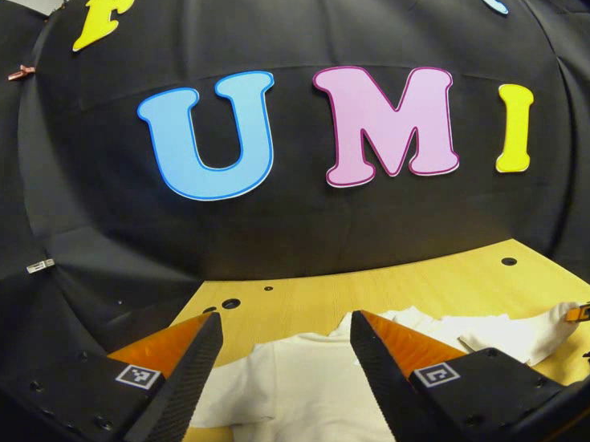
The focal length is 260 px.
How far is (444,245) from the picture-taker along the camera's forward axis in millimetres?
681

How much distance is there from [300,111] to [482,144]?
1.636 feet

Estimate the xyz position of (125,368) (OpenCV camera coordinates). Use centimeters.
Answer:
(-6.2, 6.6, 6.6)

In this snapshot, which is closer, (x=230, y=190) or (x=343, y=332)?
(x=343, y=332)

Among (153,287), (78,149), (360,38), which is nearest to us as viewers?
(360,38)

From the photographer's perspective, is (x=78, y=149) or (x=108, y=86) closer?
(x=108, y=86)

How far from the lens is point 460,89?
473 mm

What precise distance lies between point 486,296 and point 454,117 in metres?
0.513

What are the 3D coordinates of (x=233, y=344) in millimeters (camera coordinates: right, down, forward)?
(-132, 319, 506)

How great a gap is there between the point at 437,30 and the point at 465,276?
76.8 centimetres

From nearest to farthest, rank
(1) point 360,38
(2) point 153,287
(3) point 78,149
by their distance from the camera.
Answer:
(1) point 360,38 < (3) point 78,149 < (2) point 153,287

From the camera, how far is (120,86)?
453 mm

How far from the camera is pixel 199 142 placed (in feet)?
1.725

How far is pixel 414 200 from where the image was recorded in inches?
23.73

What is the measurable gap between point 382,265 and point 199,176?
0.576 meters

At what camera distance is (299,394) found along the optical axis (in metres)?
0.331

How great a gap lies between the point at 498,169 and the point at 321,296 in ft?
2.136

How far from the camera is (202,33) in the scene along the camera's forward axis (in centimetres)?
41.9

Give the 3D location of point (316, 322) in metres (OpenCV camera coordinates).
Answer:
(0.052, 0.271, 0.561)

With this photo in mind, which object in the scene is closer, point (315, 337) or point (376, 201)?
point (315, 337)

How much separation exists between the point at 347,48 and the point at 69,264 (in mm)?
1028

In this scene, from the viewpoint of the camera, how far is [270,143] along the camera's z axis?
1.747 ft

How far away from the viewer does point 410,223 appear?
643mm
